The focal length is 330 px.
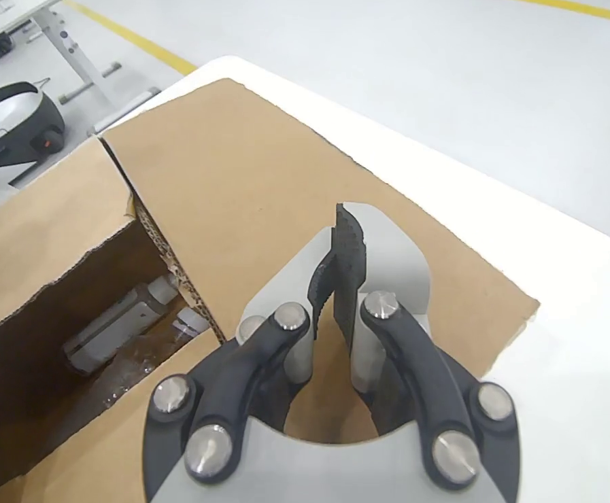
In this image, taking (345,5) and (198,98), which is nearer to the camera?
(198,98)

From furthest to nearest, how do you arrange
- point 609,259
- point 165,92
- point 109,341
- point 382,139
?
point 165,92
point 382,139
point 109,341
point 609,259

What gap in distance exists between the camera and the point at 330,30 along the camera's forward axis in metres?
1.796

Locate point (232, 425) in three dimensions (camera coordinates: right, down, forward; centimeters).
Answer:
(-1.4, 3.4, 6.5)

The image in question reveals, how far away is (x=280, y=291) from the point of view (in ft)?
0.322

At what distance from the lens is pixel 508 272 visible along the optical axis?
271 millimetres

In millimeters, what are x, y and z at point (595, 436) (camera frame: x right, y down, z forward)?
(198, 129, 199)

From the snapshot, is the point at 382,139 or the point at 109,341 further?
the point at 382,139

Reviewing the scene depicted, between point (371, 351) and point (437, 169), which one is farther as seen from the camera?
point (437, 169)

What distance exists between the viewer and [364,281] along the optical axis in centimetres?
9.4

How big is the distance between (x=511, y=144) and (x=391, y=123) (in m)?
0.467

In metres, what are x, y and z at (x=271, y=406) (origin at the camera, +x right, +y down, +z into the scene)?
(-0.009, 0.038, 0.082)

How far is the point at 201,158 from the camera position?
0.232 metres

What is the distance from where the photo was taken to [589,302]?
0.239 metres

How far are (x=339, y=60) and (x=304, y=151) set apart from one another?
1.677m

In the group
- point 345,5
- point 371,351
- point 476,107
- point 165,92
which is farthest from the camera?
point 345,5

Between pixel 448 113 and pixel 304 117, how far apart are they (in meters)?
1.012

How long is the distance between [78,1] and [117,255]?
4889 millimetres

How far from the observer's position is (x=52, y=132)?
1.706 metres

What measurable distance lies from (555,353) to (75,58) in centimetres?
214.6

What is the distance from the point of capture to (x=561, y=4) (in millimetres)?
1384

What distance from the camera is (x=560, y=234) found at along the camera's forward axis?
0.892 feet

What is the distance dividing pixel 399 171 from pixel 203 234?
253mm
